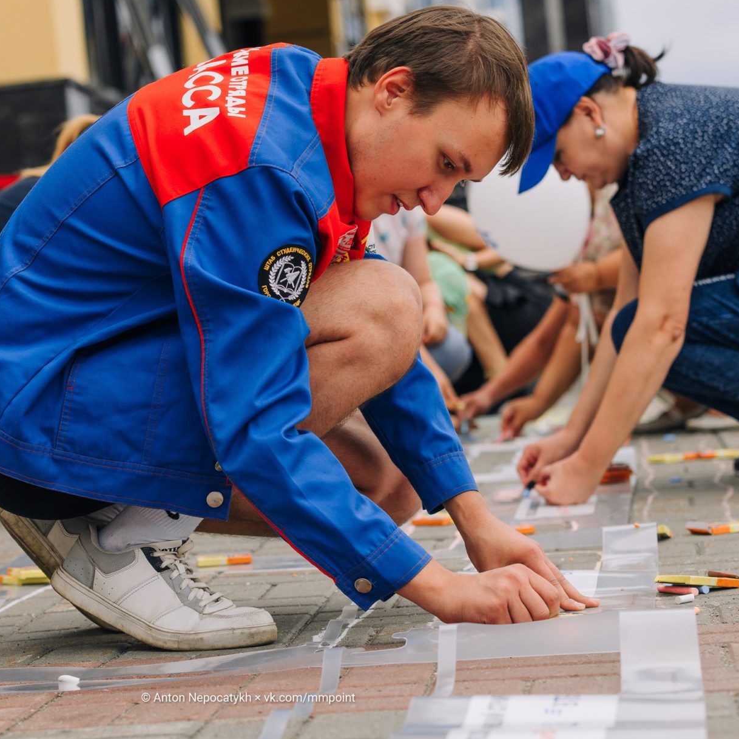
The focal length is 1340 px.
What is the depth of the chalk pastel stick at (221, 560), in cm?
328.5
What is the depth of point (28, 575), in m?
3.225
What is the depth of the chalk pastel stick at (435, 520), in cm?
363.5
